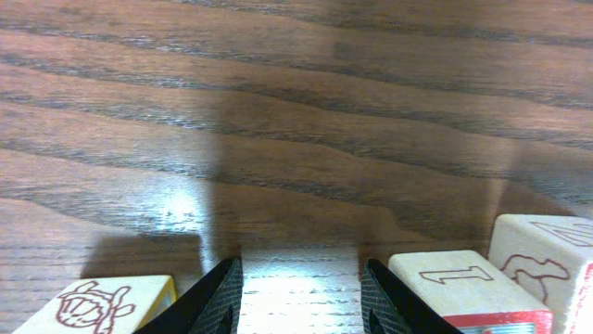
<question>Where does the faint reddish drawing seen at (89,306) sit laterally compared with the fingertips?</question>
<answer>0.056 m left to line up with the faint reddish drawing seen at (89,306).</answer>
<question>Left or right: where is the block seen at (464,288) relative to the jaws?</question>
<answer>Right, judging by the image.</answer>
